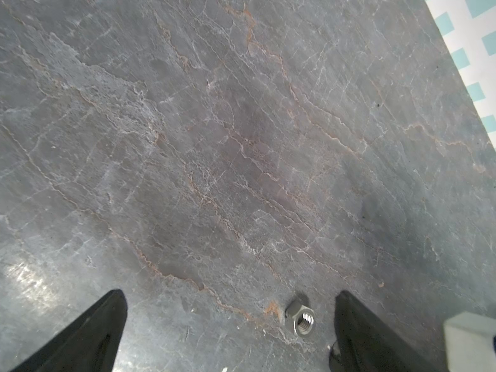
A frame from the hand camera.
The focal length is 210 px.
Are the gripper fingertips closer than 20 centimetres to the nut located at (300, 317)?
yes

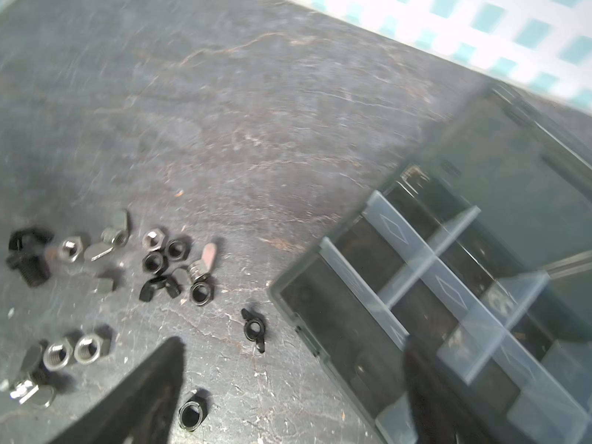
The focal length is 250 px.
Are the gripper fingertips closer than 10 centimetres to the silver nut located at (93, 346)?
no

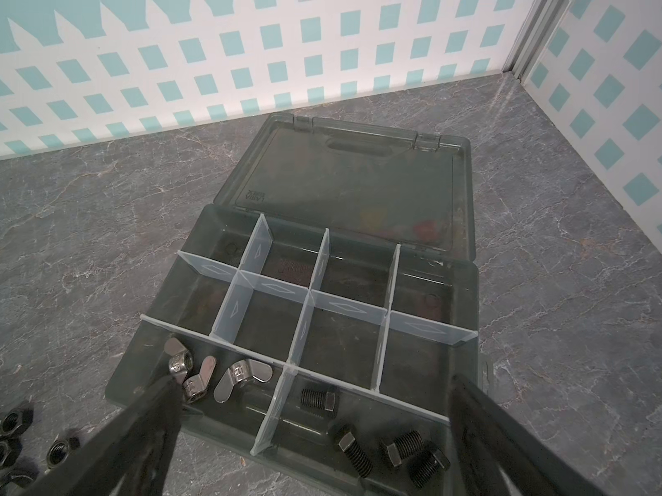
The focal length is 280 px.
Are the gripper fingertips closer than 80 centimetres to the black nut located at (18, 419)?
yes

